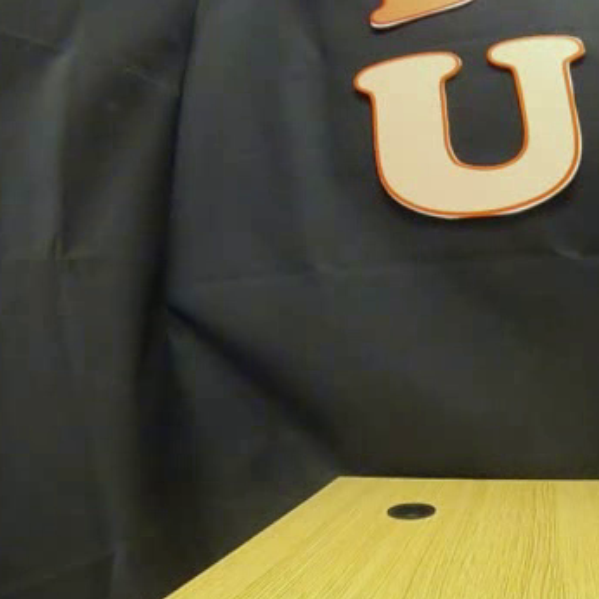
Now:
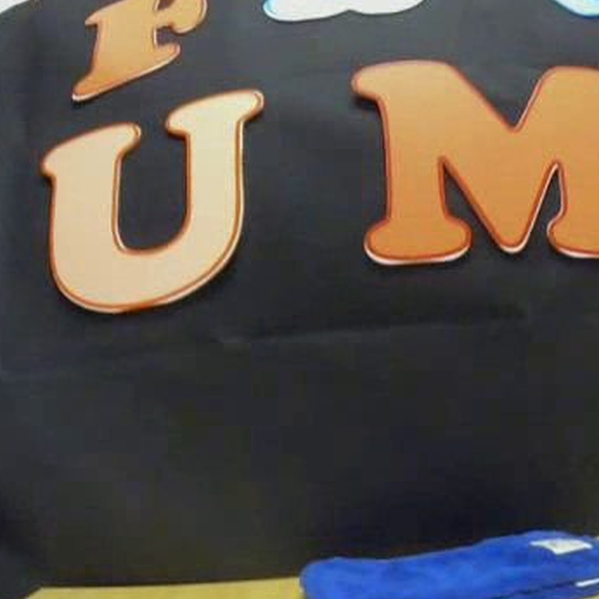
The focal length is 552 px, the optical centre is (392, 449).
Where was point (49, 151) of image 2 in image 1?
[360, 71]
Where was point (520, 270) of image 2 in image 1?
out of view
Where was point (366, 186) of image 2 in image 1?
out of view
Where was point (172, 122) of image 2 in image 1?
[494, 55]
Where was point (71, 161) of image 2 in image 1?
[389, 81]
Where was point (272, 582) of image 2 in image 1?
[579, 482]
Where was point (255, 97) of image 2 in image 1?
[575, 42]
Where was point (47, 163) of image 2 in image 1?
[360, 81]
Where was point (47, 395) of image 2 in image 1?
[380, 293]
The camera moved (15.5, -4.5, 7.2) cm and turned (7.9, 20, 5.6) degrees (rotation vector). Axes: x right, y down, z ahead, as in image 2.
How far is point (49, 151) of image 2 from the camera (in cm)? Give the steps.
In image 1: (360, 71)
Lens distortion: too large to triangulate
Estimated depth ~ 54.1 cm
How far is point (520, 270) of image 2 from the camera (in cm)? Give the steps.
In image 1: out of view, so can't triangulate
Estimated depth ~ 59.9 cm
